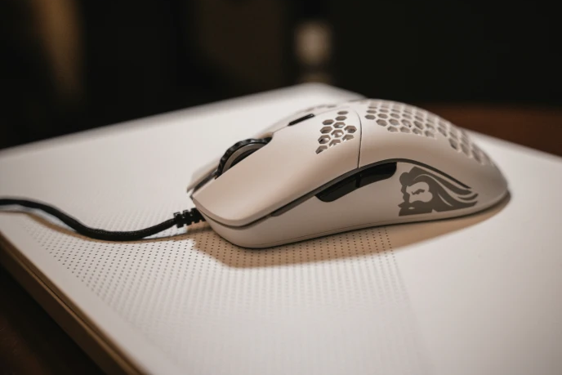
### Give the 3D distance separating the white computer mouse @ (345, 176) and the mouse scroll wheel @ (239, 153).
Best guess: 4.1 cm.

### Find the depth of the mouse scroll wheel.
I'd say 27.8 cm.

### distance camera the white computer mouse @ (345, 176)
26.8 cm or so.

